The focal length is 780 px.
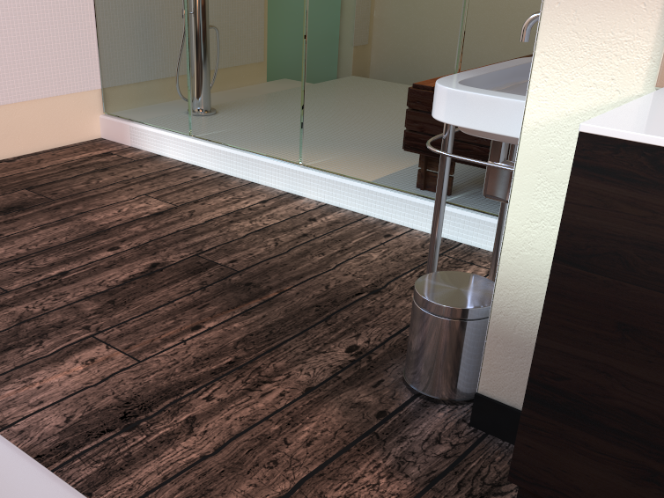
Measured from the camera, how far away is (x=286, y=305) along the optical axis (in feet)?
7.92

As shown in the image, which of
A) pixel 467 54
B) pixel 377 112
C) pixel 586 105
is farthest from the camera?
pixel 377 112

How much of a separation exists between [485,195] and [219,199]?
1.43 metres

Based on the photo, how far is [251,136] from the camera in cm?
347

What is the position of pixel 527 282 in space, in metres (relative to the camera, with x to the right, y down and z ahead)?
(0.41, 0.07, 1.66)

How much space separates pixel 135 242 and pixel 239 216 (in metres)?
0.46

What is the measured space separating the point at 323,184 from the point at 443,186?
128 centimetres

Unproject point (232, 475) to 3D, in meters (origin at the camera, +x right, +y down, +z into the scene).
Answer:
(-0.22, 0.49, 1.68)

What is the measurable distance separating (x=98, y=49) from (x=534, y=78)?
2982mm

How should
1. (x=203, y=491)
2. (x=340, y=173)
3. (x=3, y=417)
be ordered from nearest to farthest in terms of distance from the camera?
(x=203, y=491) < (x=3, y=417) < (x=340, y=173)

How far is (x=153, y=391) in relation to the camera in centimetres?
195

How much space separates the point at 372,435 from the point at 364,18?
5.56ft

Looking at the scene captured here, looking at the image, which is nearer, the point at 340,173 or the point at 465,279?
the point at 465,279

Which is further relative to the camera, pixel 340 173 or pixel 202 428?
pixel 340 173

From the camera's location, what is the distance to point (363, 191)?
3.15 meters

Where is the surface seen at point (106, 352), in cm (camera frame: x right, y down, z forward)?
(-62, 28, 211)

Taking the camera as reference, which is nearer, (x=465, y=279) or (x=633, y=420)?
(x=633, y=420)

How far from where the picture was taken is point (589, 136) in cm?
109

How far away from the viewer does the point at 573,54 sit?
1.44m

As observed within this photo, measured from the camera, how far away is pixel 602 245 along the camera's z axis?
44.3 inches

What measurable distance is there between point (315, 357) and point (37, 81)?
93.3 inches

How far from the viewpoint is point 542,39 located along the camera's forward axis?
1469 mm

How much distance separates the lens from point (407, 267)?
272 centimetres
